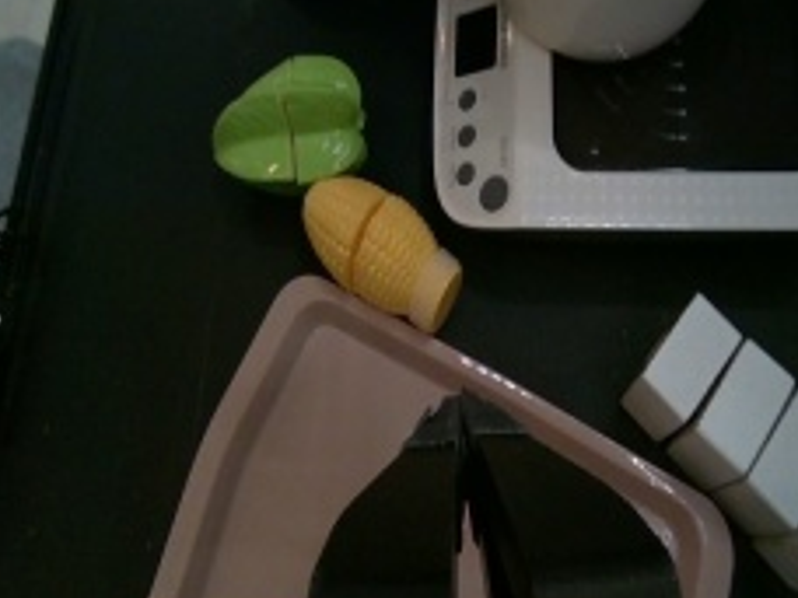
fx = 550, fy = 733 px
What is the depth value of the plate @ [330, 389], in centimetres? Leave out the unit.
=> 25.8
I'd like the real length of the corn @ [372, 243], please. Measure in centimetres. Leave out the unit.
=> 7.7
